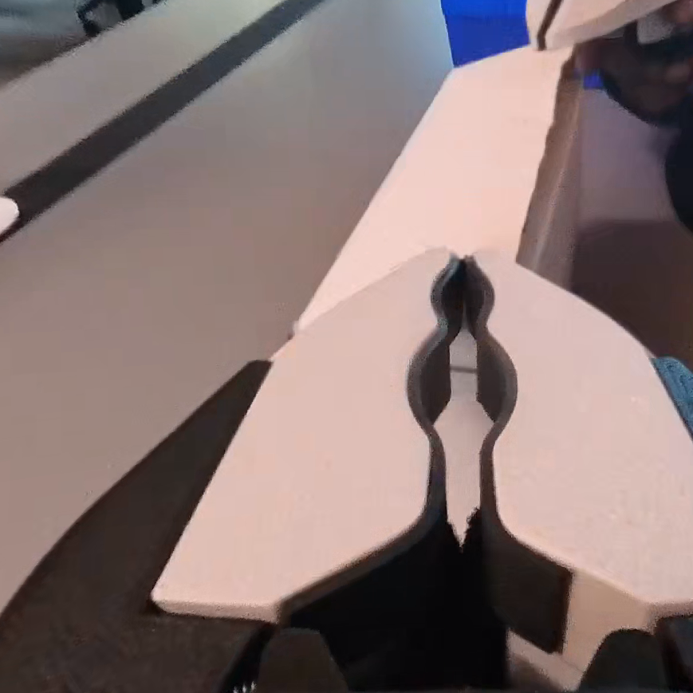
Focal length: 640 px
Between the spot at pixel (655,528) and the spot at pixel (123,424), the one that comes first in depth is the spot at pixel (655,528).
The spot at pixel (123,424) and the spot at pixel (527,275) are 23 cm apart.
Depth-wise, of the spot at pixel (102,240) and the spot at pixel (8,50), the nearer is the spot at pixel (102,240).
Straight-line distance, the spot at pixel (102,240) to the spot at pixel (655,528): 38 cm.
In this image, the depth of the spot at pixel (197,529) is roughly 8 cm.
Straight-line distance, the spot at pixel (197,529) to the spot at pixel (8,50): 345 cm.
